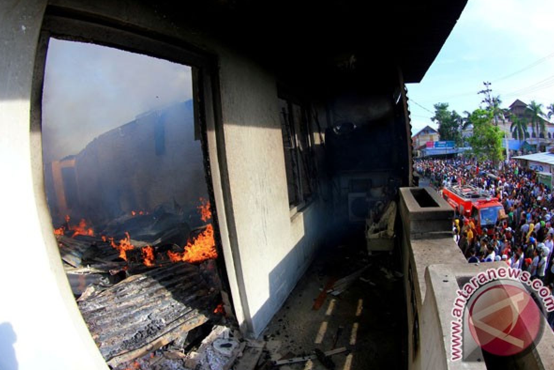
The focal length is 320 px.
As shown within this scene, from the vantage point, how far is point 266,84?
611cm

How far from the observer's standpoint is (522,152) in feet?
175

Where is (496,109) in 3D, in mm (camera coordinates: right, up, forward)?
(31422, 10797, 45852)

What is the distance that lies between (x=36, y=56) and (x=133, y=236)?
27.0 feet

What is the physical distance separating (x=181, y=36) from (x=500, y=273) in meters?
3.94

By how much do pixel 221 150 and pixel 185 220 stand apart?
273 inches

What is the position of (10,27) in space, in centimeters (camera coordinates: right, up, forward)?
(-176, 104, 211)

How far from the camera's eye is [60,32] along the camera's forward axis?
284 cm

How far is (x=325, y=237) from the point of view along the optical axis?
9535 mm

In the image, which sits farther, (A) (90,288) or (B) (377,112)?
(B) (377,112)

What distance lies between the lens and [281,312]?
18.9 feet

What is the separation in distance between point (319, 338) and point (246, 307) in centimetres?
123

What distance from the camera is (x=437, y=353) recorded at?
1.89 metres

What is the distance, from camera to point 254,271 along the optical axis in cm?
498

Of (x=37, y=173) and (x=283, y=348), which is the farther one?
(x=283, y=348)

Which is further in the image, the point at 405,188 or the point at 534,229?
the point at 534,229

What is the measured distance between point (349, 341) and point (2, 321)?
4.23m

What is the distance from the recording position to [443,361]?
67.0 inches

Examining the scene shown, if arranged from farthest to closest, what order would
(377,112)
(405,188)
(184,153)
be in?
(184,153) → (377,112) → (405,188)

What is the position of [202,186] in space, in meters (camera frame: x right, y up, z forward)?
(-3.25, -0.07, 14.02)

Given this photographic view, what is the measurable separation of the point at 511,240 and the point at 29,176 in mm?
13483

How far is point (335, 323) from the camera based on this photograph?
209 inches

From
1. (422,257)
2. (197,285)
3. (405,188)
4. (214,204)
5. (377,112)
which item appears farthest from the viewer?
(377,112)
